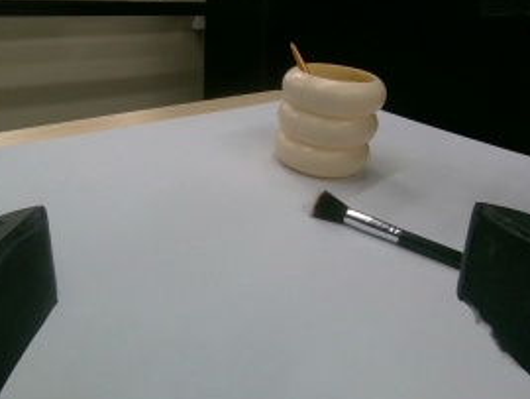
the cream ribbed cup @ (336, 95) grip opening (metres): 0.096
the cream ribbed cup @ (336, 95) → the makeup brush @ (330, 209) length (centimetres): 10.9
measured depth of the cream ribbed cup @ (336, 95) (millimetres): 390
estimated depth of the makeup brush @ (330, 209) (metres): 0.359
